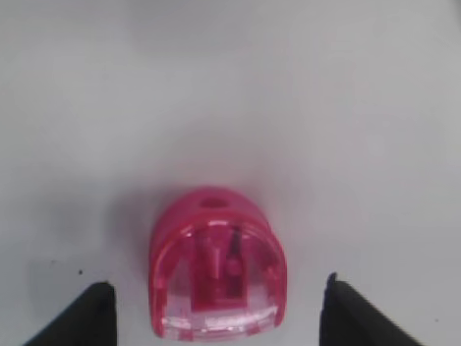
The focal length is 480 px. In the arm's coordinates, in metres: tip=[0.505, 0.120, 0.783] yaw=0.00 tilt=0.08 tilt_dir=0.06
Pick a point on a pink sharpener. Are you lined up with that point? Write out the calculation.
Pink sharpener: pixel (216, 264)
Where the gripper would land: (219, 306)
Error right in the picture ~ -0.001 m
Error up in the picture ~ 0.012 m
Picture right, in the arm's axes = (cos(yaw), sin(yaw)) = (cos(0.00), sin(0.00)) = (1.000, 0.000)
Picture up, in the arm's axes = (-sin(yaw), cos(yaw)) = (0.000, 1.000)
Move = error right * picture right + error up * picture up = -0.001 * (1.000, 0.000) + 0.012 * (0.000, 1.000) = (-0.001, 0.012) m
Goal = tip + move = (0.505, 0.120) + (-0.001, 0.012) = (0.504, 0.132) m
Length of the move = sqrt((-0.001)**2 + 0.012**2) = 0.012 m
Lined up (within 0.02 m)? 0.012 < 0.02, so yes
